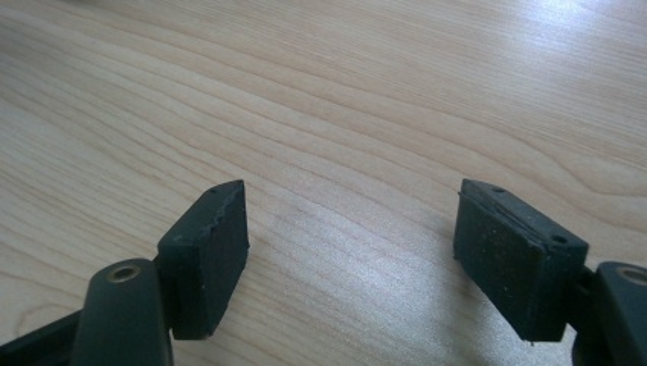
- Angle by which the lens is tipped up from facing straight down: 30°
